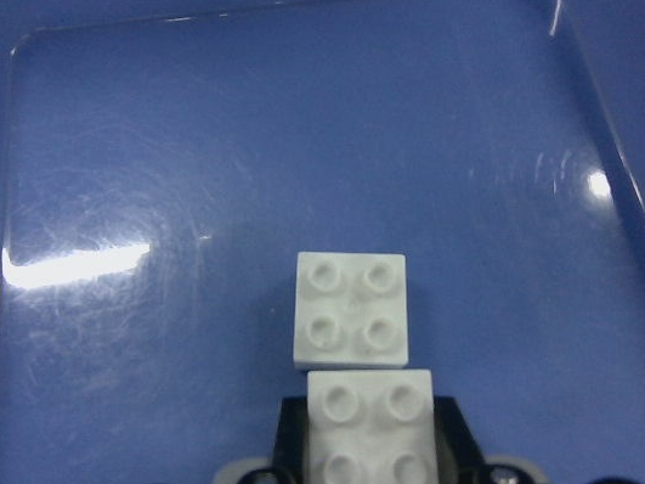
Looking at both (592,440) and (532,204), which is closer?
(592,440)

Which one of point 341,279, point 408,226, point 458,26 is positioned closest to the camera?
point 341,279

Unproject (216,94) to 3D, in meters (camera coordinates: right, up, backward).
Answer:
(-0.039, 0.055, -0.209)

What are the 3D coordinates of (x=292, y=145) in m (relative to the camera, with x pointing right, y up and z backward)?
(-0.011, 0.035, -0.203)

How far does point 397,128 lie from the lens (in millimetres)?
205

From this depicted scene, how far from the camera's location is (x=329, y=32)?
0.720ft

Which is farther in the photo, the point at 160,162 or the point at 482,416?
the point at 160,162

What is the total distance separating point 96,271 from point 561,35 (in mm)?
194

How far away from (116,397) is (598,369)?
148 mm

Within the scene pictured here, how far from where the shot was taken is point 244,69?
21.3 cm

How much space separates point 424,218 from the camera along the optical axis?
19.3 centimetres

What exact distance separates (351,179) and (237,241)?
45 millimetres

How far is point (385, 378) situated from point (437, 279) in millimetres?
50

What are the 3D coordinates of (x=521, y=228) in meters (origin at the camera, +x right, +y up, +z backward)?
(0.068, 0.005, -0.192)

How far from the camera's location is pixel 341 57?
215 mm

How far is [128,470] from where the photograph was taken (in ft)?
0.541

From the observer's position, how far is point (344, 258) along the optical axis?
0.167 metres

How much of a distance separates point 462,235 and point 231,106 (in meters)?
0.095

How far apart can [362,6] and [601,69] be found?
95 millimetres

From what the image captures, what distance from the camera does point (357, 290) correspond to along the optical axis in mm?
164

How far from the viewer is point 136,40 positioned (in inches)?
8.56

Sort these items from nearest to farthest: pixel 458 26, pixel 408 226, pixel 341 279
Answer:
pixel 341 279, pixel 408 226, pixel 458 26
